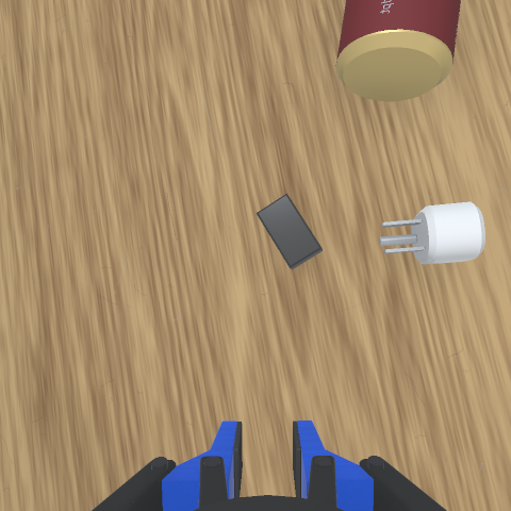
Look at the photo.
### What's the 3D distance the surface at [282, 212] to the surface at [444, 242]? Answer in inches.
3.1

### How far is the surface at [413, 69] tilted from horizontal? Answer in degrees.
90

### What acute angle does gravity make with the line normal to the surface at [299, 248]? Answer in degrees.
0

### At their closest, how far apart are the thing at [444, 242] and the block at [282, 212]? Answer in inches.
1.1

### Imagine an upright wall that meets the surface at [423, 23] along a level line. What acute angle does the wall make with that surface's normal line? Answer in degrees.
18

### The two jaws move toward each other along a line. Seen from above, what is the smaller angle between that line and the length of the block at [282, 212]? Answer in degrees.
59

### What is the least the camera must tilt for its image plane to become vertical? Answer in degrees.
77

